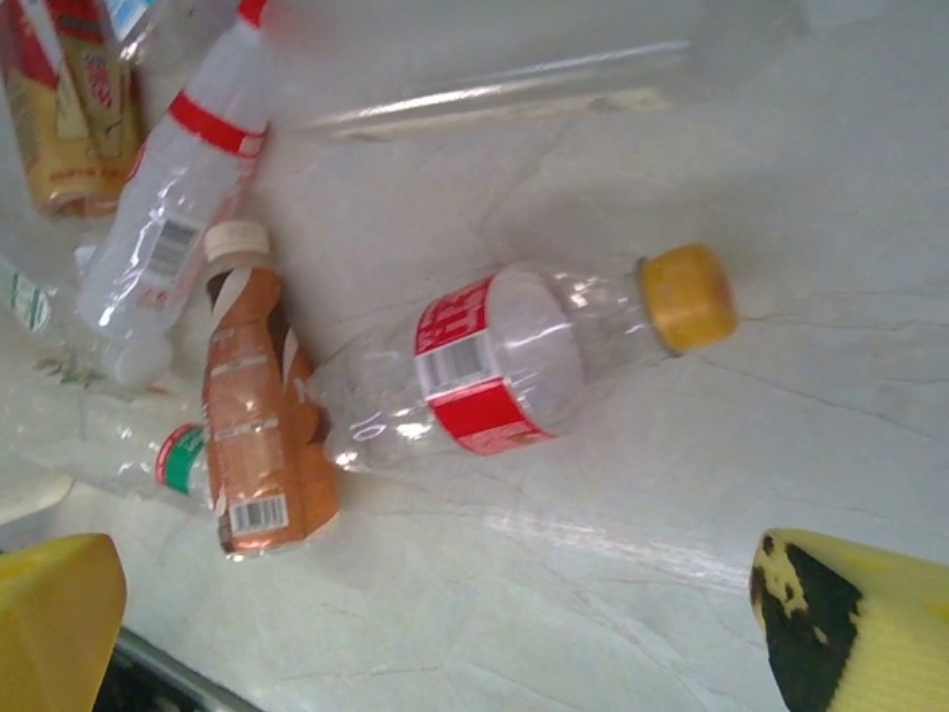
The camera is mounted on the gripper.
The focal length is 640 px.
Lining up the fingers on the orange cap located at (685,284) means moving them 71 mm right and 5 mm up.
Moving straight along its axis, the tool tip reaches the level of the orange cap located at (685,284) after 97 mm.
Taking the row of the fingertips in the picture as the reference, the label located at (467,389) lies above it.
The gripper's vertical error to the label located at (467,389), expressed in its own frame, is 36 mm down.
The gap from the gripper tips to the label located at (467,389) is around 113 mm.
